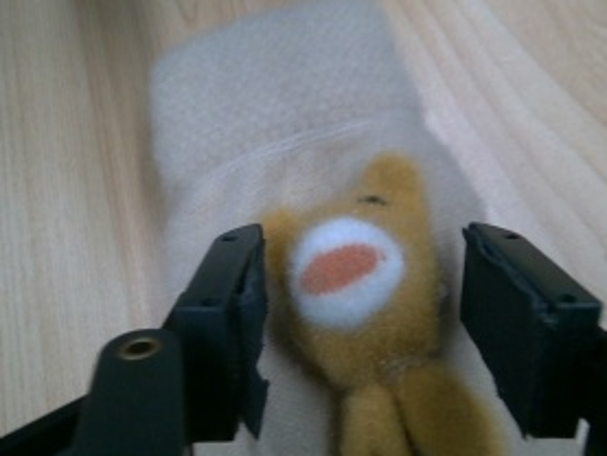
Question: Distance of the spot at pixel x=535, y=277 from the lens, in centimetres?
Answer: Somewhere near 7.1 cm.

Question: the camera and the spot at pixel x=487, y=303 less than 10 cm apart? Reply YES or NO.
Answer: YES

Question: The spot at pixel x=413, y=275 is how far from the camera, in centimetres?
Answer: Roughly 9.0 cm.

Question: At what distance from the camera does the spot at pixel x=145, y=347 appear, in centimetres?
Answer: Maybe 6.6 cm.

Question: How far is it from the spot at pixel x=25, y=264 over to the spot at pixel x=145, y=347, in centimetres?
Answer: ~10.7 cm

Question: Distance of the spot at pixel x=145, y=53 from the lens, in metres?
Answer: The depth is 0.177 m.

